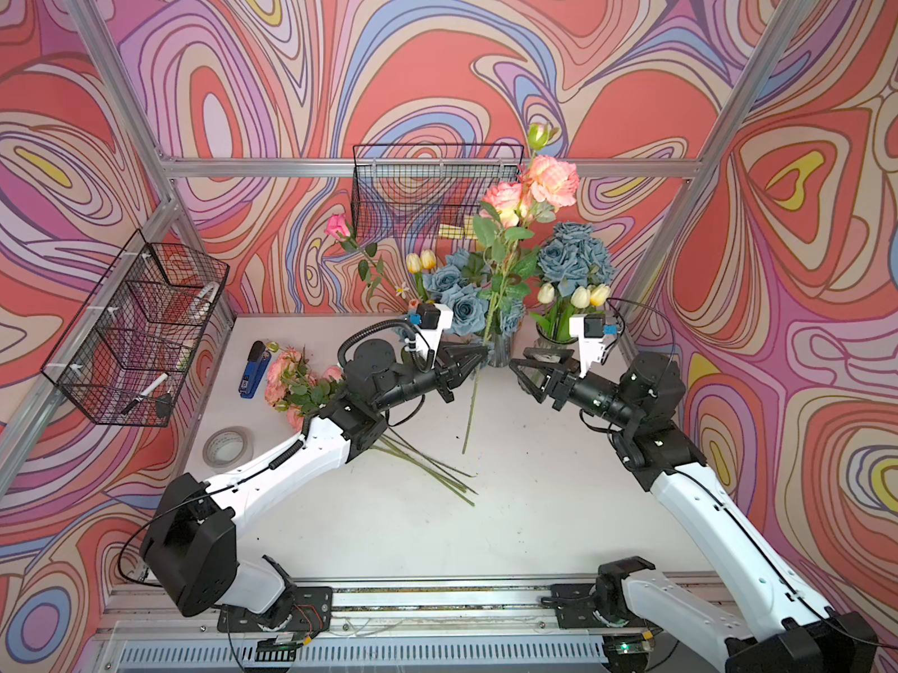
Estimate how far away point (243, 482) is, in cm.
46.0
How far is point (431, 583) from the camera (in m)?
0.79
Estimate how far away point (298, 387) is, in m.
0.94
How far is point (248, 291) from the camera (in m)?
1.20
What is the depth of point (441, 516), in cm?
87.1
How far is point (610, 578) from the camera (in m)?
0.67
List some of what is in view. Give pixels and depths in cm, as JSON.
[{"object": "magenta rosebud stem", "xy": [337, 225], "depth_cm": 83.4}, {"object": "blue stapler", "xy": [259, 358], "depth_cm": 108.2}]
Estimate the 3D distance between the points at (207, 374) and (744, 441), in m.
1.27
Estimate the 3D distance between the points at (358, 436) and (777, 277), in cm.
80.0
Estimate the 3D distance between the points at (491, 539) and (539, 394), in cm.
37.3
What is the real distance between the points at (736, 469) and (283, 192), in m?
1.16
